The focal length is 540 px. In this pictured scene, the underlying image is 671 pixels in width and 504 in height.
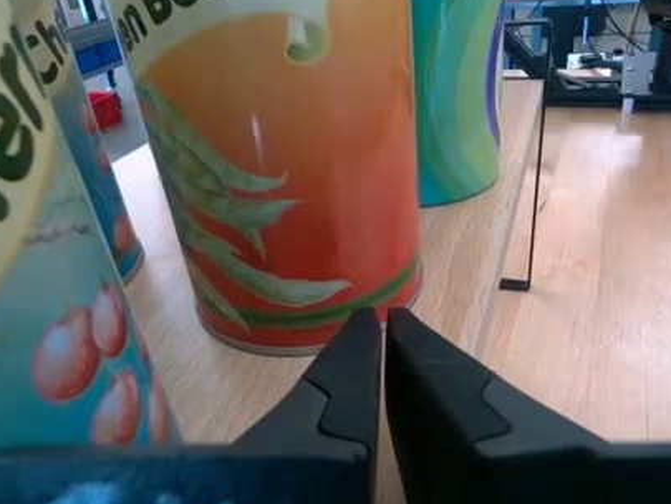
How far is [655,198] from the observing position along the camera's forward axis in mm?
471

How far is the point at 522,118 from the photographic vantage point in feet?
0.856

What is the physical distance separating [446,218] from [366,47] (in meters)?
0.091

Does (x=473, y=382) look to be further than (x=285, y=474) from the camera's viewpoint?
Yes

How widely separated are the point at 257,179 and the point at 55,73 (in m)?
0.071

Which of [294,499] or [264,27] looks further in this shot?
[264,27]

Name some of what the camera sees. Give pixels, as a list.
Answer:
- orange bean can [285, 133]

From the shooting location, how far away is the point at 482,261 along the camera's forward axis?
0.562 feet

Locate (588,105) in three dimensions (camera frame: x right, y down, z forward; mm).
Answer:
(328, -190, 691)

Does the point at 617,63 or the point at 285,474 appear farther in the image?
the point at 617,63

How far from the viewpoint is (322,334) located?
14.8 cm

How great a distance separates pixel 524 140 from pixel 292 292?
155 millimetres

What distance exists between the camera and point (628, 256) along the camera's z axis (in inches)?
15.93

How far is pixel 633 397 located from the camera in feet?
0.961

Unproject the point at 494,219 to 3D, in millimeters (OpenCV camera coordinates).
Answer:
(57, -12, 192)

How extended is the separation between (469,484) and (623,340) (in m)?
0.312

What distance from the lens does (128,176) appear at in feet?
0.879

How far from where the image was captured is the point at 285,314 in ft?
0.473
